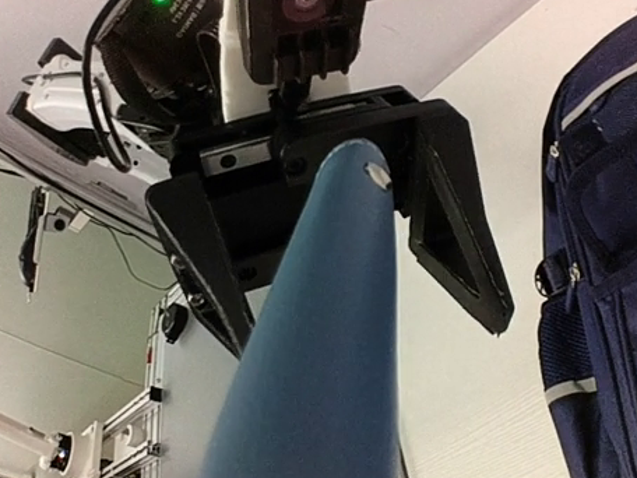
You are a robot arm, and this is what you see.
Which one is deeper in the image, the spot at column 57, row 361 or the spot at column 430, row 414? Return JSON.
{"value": "spot at column 57, row 361"}
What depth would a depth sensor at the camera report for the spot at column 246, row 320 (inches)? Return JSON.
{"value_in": 5.4}
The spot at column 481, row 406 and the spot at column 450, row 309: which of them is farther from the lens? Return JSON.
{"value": "spot at column 450, row 309"}
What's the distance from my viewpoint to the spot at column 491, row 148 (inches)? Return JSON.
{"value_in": 22.1}
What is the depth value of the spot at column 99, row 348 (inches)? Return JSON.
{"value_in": 67.8}
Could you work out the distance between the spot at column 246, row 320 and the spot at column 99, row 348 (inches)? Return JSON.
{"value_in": 72.3}
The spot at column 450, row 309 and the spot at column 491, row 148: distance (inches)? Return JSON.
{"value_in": 8.2}
